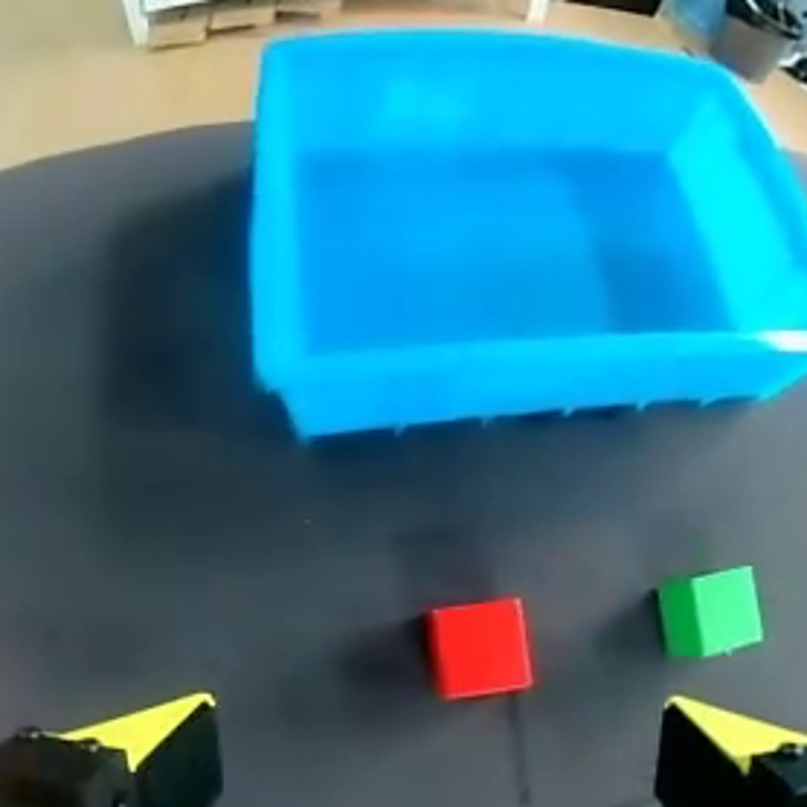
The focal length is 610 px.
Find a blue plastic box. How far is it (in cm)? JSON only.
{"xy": [509, 224], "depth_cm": 26.8}
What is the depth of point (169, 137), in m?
0.273
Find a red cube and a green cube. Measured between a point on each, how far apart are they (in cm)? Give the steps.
Red cube: pixel (477, 642), depth ~ 19.5 cm
Green cube: pixel (709, 613), depth ~ 20.4 cm
Difference across the image ~ 8.6 cm
Depth difference = 20.4 - 19.5 = 0.9 cm
Distance = sqrt(difference across the image**2 + depth difference**2) = sqrt(8.6**2 + 0.9**2) = 8.6 cm
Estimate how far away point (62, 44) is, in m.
1.186
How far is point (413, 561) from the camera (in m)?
0.228
